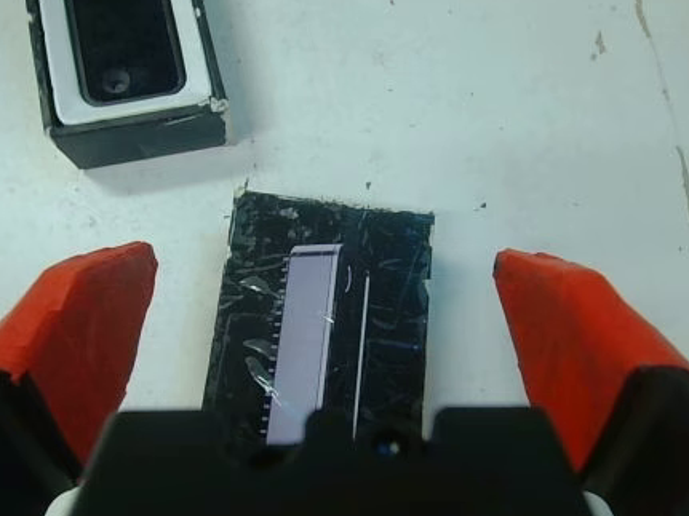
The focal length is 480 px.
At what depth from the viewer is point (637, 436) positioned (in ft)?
0.24

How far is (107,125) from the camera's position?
5.37 inches

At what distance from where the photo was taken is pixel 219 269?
152 mm

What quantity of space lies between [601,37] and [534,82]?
0.111 ft

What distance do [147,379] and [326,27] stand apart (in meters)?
0.13

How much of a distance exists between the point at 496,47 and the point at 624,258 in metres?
0.09

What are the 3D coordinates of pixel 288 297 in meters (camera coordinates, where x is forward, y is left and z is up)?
(0.124, 0.015, -0.010)

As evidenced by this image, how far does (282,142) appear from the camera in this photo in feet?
0.54

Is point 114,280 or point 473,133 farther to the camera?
point 473,133

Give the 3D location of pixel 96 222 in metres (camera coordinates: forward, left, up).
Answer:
(0.152, 0.079, 0.011)

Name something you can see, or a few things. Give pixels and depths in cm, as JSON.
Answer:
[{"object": "box", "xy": [53, 55], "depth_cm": 14.0}, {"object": "lid", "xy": [381, 275], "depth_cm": 12.7}]

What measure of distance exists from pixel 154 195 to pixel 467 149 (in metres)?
0.11

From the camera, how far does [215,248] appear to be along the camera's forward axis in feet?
0.50

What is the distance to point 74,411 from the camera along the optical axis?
0.263 ft

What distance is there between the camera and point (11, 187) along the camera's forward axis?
153mm

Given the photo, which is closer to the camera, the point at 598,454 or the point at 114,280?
the point at 598,454

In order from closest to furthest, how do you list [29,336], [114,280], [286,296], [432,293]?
[29,336] → [114,280] → [286,296] → [432,293]

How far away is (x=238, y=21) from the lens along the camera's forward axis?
0.18 m
